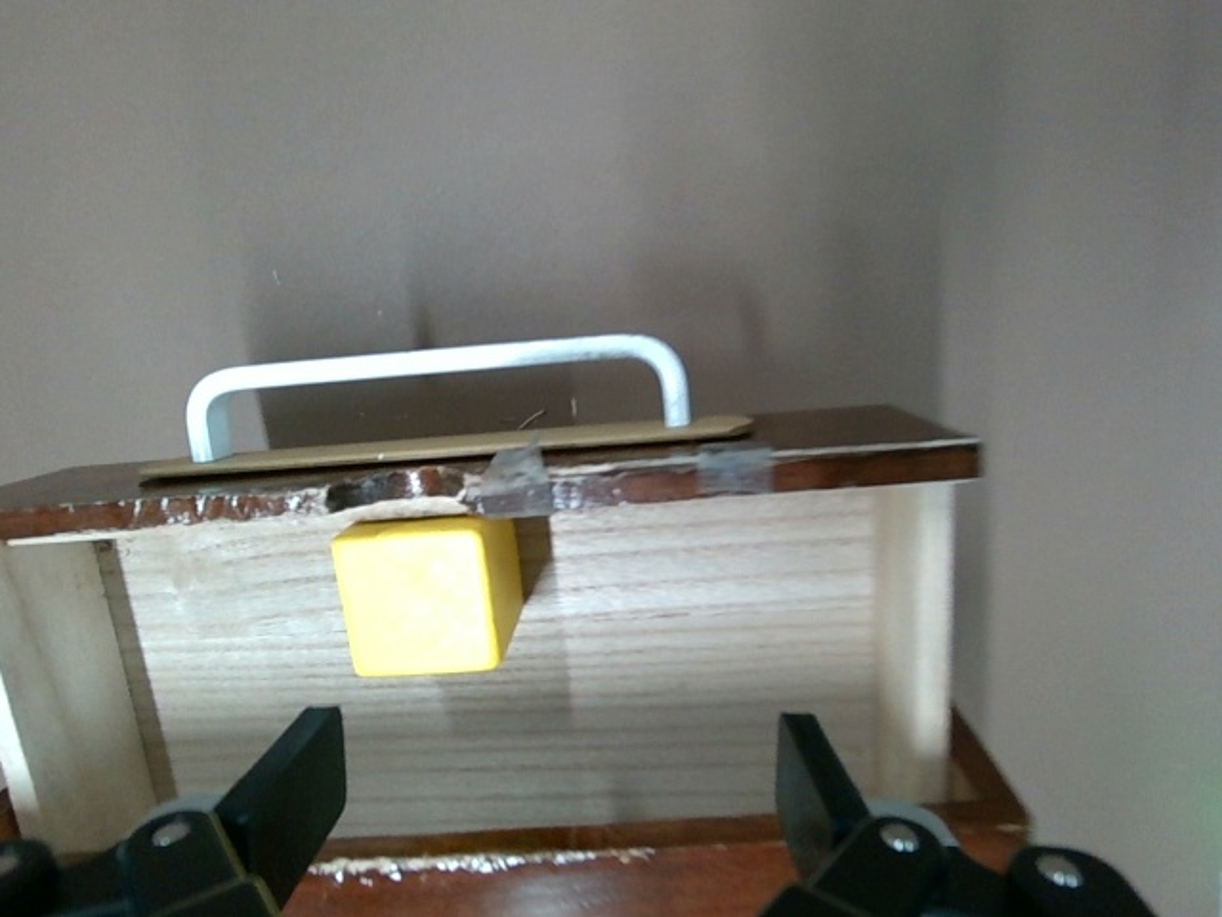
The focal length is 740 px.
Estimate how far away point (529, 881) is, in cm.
23.9
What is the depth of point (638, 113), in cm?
35.4
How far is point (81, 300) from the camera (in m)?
0.393
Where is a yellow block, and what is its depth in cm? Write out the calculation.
Location: (430, 587)
Edge pixels: (341, 602), (520, 590)
Span in the image = √((520 − 341)² + (602 − 590)²) = 179 px
Actual span ≈ 6.1 cm
Depth = focal length × actual span ÷ span in the image = 740 × 6.1 ÷ 179 = 25.2 cm
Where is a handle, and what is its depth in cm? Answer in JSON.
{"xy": [210, 396], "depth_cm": 24.4}
